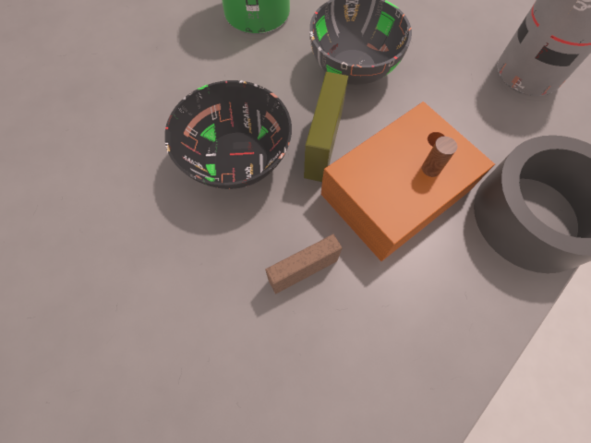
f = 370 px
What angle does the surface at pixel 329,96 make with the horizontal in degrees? 0
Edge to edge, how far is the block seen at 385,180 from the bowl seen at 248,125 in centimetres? 3.3
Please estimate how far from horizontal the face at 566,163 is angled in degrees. 90
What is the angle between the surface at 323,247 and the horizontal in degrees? 0
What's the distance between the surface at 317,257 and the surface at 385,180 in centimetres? 8.1
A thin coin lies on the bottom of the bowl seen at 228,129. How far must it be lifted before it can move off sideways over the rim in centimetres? 4.3
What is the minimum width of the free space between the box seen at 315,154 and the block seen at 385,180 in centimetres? 0.6
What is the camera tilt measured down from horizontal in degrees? 67
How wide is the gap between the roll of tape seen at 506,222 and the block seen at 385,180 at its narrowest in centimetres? 0.5
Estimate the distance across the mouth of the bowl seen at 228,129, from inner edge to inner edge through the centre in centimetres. 9.9
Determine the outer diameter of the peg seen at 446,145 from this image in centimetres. 1.5
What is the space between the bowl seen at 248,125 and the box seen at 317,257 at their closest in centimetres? 6.5
